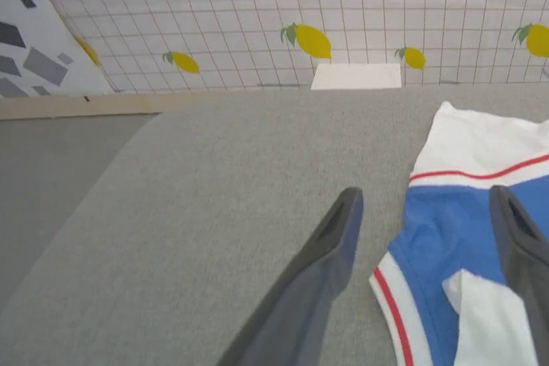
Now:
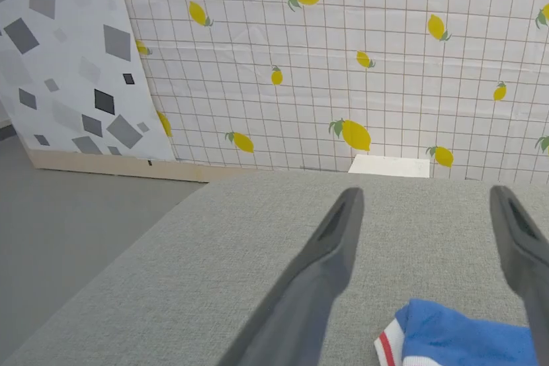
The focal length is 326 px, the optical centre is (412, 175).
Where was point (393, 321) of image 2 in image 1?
[386, 255]
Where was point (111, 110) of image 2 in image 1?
[20, 43]
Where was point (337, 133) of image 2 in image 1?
[292, 41]
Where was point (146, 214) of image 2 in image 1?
[99, 157]
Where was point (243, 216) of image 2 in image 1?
[198, 155]
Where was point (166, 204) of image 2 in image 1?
[118, 143]
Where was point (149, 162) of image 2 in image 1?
[86, 98]
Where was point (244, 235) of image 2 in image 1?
[204, 178]
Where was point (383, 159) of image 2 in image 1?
[348, 67]
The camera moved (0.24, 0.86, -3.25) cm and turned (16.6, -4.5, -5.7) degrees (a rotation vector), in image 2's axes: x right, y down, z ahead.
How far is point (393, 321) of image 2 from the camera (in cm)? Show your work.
Same point in image 1: (386, 255)
Lens distortion: small
Corrected for the turn = (386, 255) rotated by (-16.6, 4.5, 5.7) degrees = (396, 363)
Shift in y = 363 − 321 = 42 px
Pixels from centre = 363 − 175 = 188 px
Depth = (focal length × move down − pixels from centre × move ahead) / shift = (326 × 0.86 − 188 × (-3.25)) / 42 = (280.36 − (-611)) / 42 = 891.36 / 42 = 21.2 cm
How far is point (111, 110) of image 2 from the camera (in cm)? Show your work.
Same point in image 1: (20, 43)
Lens distortion: too large to triangulate
Depth by eye ≈ 85.9 cm
